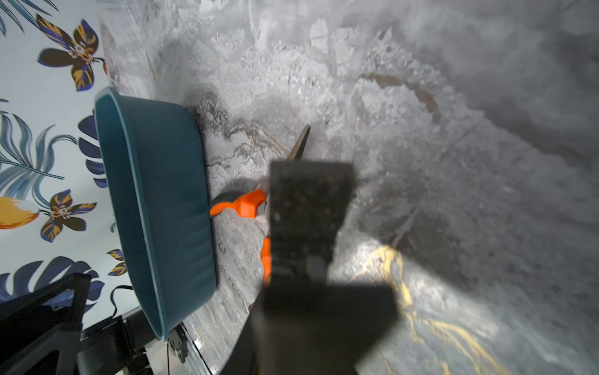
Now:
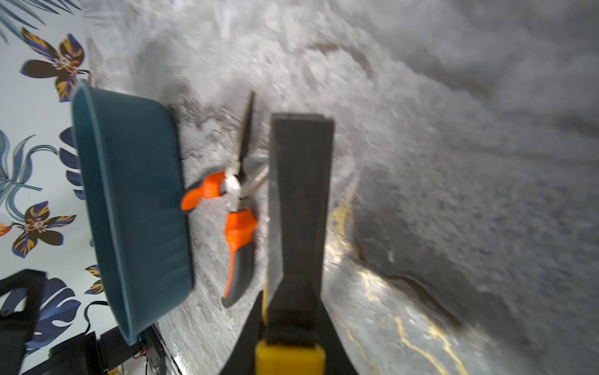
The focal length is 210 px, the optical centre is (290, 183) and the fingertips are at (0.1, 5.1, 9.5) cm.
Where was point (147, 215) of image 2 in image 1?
[176, 223]
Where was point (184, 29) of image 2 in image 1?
[211, 32]
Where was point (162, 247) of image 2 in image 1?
[188, 253]
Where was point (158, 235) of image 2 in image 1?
[185, 241]
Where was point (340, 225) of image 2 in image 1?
[386, 263]
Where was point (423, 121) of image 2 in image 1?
[499, 179]
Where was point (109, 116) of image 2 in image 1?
[139, 126]
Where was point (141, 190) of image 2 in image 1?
[168, 199]
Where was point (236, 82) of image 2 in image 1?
[271, 98]
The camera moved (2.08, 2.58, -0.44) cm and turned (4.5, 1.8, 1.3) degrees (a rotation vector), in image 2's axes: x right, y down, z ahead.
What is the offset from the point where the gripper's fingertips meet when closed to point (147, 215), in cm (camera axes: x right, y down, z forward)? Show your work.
Match in image 1: (176, 223)
Lens distortion: small
Corrected for the turn = (176, 223) rotated by (-4.5, -1.8, -1.3) degrees = (166, 244)
Parallax in y = 244 − 215 = 29 px
Pixels from centre = 244 − 183 = 61 px
Depth = (focal length × move down − pixels from centre × move ahead) / parallax = (210 × 2.58 − 61 × (-0.44)) / 29 = (541.8 − (-26.84)) / 29 = 568.64 / 29 = 19.6 cm
Right of the camera ≈ -13.3 cm
Down from the camera ≈ 2.8 cm
From the fingertips = (right, down, depth) − fingertips = (-13.3, 2.8, 19.6) − (0.1, 5.1, 9.5) = (-13.4, -2.3, 10.1) cm
Between the fingers? no
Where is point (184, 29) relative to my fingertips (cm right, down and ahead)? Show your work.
Match in image 1: (211, 32)
Lens distortion: small
Corrected for the turn = (211, 32) rotated by (-4.5, -1.8, -1.3) degrees = (205, 56)
Parallax in y = 56 − 29 = 27 px
Pixels from centre = 56 − 183 = -127 px
Depth = (focal length × move down − pixels from centre × move ahead) / parallax = (210 × 2.58 − (-127) × (-0.44)) / 27 = (541.8 − 55.88) / 27 = 485.92 / 27 = 18.0 cm
Right of the camera ≈ -9.1 cm
Down from the camera ≈ -12.4 cm
From the fingertips = (right, down, depth) − fingertips = (-9.1, -12.4, 18.0) − (0.1, 5.1, 9.5) = (-9.2, -17.5, 8.5) cm
Between the fingers? no
